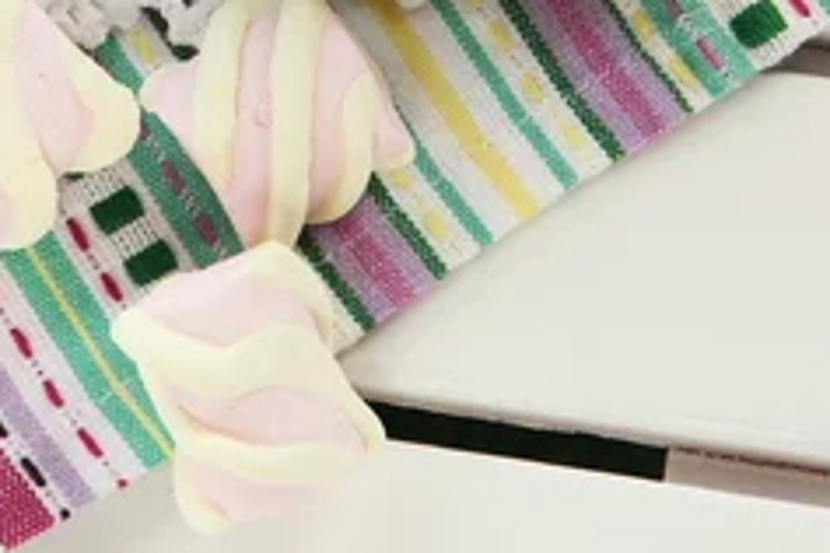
Checking: how far is point x=309, y=236 from my camera right now? Answer in millimeters. Answer in a sentence.
From the viewpoint of this photo, point x=309, y=236 is 624 mm away.

what depth is the pink and white marshmallow at x=246, y=386 at
Answer in millimeters. Answer in a sentence.
The estimated depth of the pink and white marshmallow at x=246, y=386 from the camera is 595 mm.

What's the range from the camera to point x=793, y=211? Answer in millimeters. Answer in a sentence.
Point x=793, y=211 has a depth from the camera of 624 mm.

Depth to point x=499, y=197, please. Answer in millimeters. Answer in a sentence.
The z-distance from the camera to point x=499, y=197 is 623 mm.

Need depth of point x=197, y=138 from the camera. Answer in millimeters. Answer in a sentence.
Looking through the camera, point x=197, y=138 is about 609 mm away.

how far the pink and white marshmallow at x=246, y=386 from point x=197, y=138
Answer in millimeters. Answer in a sentence.
Going straight from the pink and white marshmallow at x=246, y=386 to point x=197, y=138 covers 39 mm.

what's the real distance point x=499, y=197 to point x=793, y=211
Answer in millimeters. Answer in a sentence.
Measured in 3D, the distance from point x=499, y=197 to point x=793, y=211 is 47 mm.

